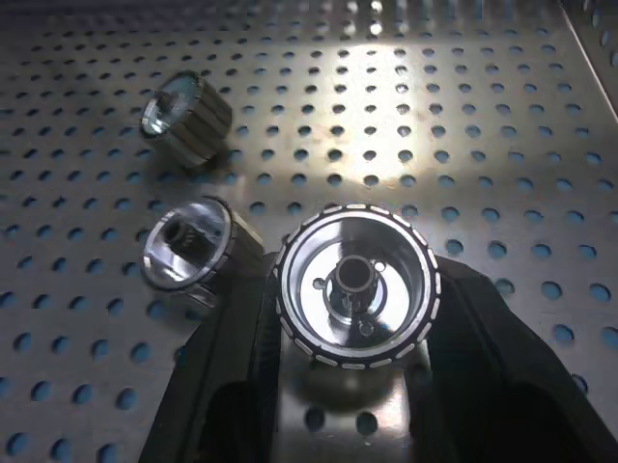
If I drew a straight line from the spot at pixel (x=493, y=344) to the roller located at (x=357, y=285), how long would it be? ~3.1 cm
What's the camera's distance to the spot at pixel (x=588, y=39)? Its depth is about 18.8 cm.
is the camera less than 20 cm away from the roller located at (x=357, y=285)
Yes or no? yes
how far between the spot at pixel (x=140, y=370) and the spot at pixel (x=42, y=100) Somewhere around 19.1 cm.
11 cm: is the spot at pixel (x=214, y=115) farther than that from the camera? Yes or no? yes
